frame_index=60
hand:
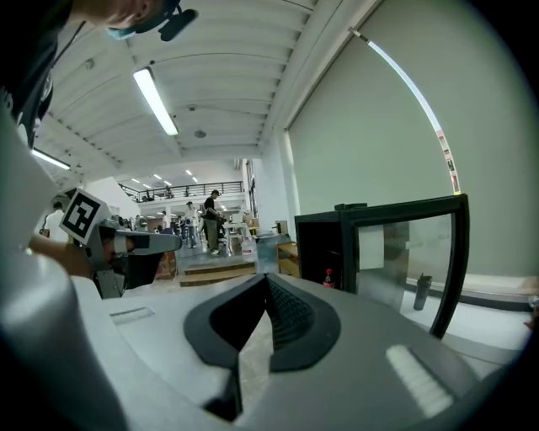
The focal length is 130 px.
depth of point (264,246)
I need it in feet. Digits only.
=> 5.7
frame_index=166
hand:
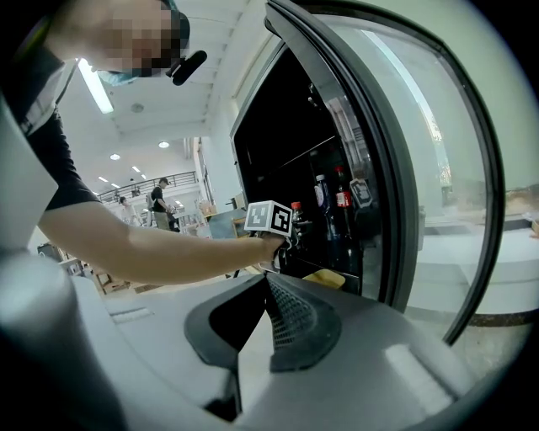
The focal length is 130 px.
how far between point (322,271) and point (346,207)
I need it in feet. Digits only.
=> 0.8
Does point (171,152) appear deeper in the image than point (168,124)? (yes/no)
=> Yes.
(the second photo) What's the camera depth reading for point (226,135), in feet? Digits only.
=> 5.6
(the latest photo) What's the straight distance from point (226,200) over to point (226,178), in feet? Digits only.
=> 1.6
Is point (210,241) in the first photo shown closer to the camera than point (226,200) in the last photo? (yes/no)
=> No.
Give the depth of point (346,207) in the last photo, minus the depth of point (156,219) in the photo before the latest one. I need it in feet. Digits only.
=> -14.5
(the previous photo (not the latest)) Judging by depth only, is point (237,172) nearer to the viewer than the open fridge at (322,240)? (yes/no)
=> No.
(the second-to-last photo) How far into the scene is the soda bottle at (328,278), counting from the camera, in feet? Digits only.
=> 1.8
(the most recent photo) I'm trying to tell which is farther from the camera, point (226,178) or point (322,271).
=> point (226,178)
